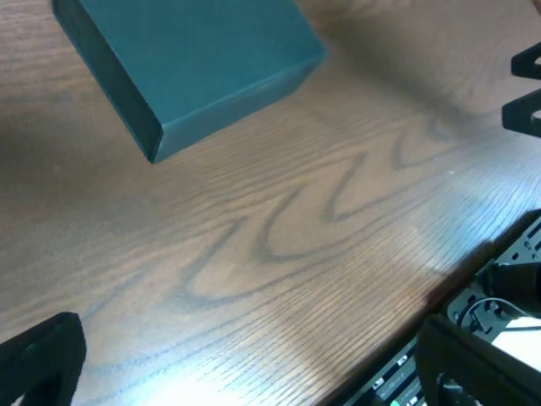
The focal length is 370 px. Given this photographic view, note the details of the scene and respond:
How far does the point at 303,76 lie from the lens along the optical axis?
0.406 metres

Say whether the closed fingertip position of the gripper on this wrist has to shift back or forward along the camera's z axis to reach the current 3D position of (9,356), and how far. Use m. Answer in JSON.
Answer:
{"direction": "back", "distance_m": 0.030}

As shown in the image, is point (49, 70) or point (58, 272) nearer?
point (58, 272)

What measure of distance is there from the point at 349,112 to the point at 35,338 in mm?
465

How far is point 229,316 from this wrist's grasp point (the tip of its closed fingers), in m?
0.268

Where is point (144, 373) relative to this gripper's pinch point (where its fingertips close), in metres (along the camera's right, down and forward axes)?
(-0.101, 0.113, 0.211)

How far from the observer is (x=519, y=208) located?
583 mm

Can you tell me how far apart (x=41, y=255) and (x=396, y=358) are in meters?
0.362

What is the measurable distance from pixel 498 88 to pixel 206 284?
0.608m

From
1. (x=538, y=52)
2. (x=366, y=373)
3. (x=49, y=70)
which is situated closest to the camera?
(x=538, y=52)

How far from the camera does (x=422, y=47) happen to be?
1.939ft

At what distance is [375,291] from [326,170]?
0.497 ft

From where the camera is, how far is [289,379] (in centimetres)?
35.9

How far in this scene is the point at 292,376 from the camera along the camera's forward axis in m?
0.361

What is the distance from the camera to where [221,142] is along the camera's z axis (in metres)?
0.396

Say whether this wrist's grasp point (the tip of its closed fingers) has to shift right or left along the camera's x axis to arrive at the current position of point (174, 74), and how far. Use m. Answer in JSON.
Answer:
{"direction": "left", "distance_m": 0.074}

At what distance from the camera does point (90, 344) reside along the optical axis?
0.964 ft

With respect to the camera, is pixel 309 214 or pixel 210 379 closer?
pixel 210 379

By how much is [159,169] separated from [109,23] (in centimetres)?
13.5

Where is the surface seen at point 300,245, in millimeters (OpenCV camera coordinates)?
(32, 46, 404)

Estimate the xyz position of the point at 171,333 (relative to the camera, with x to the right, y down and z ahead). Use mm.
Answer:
(-89, 117, 324)

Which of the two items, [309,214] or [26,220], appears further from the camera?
[309,214]

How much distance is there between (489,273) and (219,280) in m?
0.347

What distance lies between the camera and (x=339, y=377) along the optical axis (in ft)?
1.252

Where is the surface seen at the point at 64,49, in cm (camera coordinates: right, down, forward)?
(-20.5, -15.4, 35.0)

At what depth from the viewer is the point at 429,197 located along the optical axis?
50.7 centimetres

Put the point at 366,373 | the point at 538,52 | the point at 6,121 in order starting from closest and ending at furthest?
the point at 538,52, the point at 6,121, the point at 366,373
